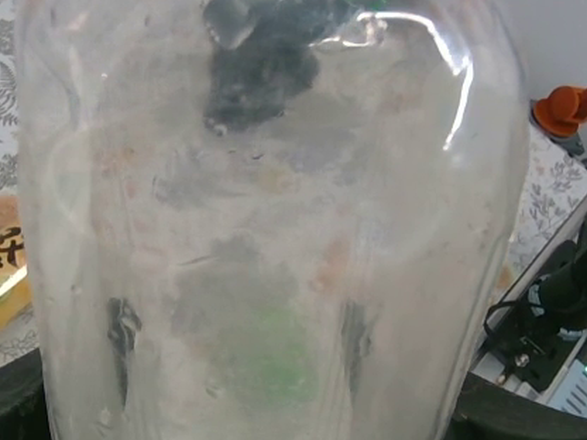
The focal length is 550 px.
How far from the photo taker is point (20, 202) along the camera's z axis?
0.485m

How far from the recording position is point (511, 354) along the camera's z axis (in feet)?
1.847

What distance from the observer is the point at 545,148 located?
2.530 feet

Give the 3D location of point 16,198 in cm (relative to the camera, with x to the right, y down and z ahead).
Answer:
(-26.0, -2.1, 49.4)

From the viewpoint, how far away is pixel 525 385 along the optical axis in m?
0.553

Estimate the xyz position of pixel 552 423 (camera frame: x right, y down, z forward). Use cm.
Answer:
(3.2, 2.5, 7.1)

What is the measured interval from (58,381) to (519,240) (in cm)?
64.7

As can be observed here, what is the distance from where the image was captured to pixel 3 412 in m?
0.071

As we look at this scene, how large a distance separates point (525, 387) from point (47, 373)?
1.805ft

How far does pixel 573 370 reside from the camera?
58.6cm

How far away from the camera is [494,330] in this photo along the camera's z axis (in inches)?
22.58

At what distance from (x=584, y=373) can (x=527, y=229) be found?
0.563 ft

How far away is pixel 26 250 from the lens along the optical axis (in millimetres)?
410

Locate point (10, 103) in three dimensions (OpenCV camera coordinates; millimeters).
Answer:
(-294, -122, 550)

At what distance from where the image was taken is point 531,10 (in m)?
0.790
